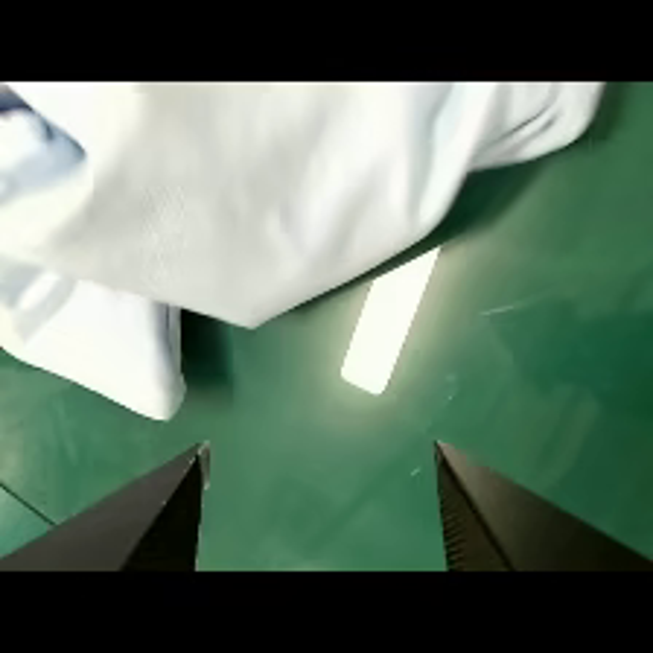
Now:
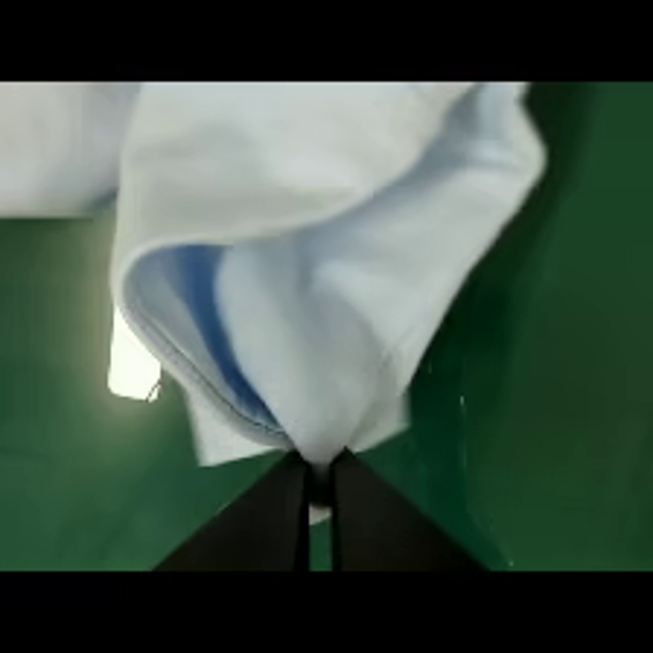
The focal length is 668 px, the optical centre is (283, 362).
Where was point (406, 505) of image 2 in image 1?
on the gripper
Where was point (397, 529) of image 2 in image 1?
on the gripper
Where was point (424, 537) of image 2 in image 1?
on the gripper
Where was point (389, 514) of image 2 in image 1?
on the gripper
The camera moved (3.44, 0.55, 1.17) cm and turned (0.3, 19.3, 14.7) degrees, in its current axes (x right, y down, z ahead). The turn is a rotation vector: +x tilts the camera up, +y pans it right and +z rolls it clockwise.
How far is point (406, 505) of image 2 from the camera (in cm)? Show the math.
Match in image 1: it moves with the camera, so can't triangulate
Depth ≈ 13.1 cm
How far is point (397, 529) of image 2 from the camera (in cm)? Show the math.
Match in image 1: it moves with the camera, so can't triangulate
Depth ≈ 12.0 cm
